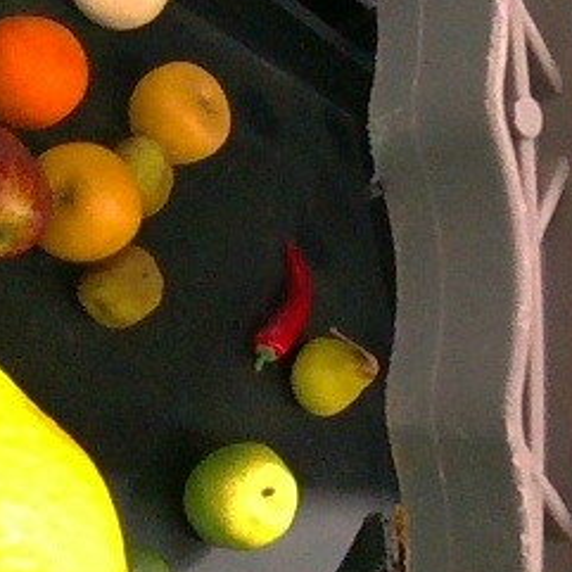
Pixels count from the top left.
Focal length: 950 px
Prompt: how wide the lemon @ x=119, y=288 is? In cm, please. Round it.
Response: Just about 6 centimetres.

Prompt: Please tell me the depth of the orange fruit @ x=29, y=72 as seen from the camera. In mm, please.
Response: Approximately 622 millimetres.

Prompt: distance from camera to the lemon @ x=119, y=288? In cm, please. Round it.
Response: I'd say 67 centimetres.

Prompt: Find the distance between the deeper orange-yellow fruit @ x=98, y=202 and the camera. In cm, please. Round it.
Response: The deeper orange-yellow fruit @ x=98, y=202 sits about 63 centimetres away.

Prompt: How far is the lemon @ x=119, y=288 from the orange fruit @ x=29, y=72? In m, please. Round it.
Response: Close to 0.15 metres.

